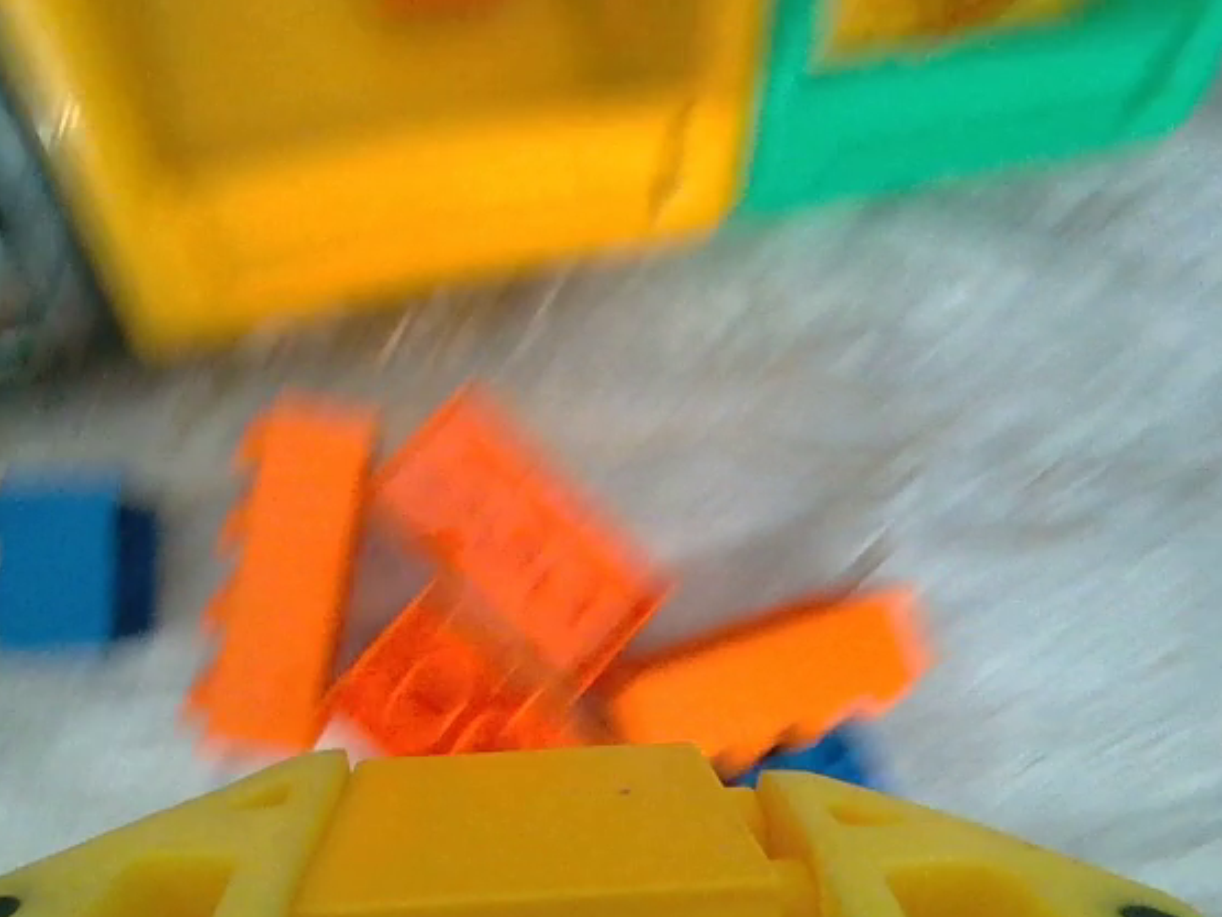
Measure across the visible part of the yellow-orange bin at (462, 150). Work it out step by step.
Physical size ≈ 12.3 cm
Edges: (51, 160), (743, 160)
Apparent size = 743 - 51 = 692 px
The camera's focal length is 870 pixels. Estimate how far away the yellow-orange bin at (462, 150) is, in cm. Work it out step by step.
Distance = focal length * physical size / apparent size = 870 * 12.3 / 692 = 15.5 cm
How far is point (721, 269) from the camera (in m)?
0.213
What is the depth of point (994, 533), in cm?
22.0
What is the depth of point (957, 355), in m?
0.223
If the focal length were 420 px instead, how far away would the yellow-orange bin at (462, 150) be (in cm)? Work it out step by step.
Distance = focal length * physical size / apparent size = 420 * 12.3 / 692 = 7.5 cm
